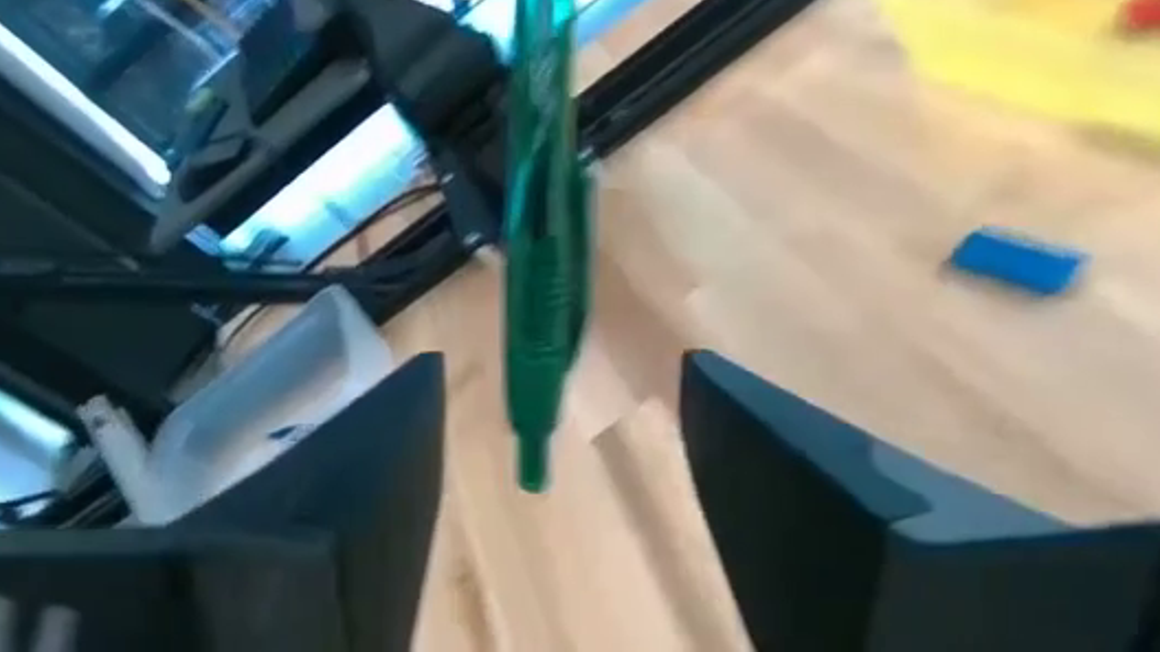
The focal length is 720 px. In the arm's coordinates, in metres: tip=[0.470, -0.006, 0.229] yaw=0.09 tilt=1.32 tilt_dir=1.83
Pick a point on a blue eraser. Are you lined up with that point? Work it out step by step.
Blue eraser: pixel (1000, 255)
Going straight down, the gripper lands: below the image
Gap right in the image ~ 0.116 m
Gap up in the image ~ 0.182 m
Image right, in the arm's axes = (cos(yaw), sin(yaw)) = (cos(0.09), sin(0.09)) = (0.996, 0.090)
Image up, in the arm's axes = (-sin(yaw), cos(yaw)) = (-0.090, 0.996)
Move = gap right * image right + gap up * image up = 0.116 * (0.996, 0.090) + 0.182 * (-0.090, 0.996) = (0.099, 0.192) m
Goal = tip + move = (0.470, -0.006) + (0.099, 0.192) = (0.569, 0.186) m
Distance to move = sqrt(0.099**2 + 0.192**2) = 0.216 m
Lined up (within 0.02 m)? 0.216 >= 0.02, so no
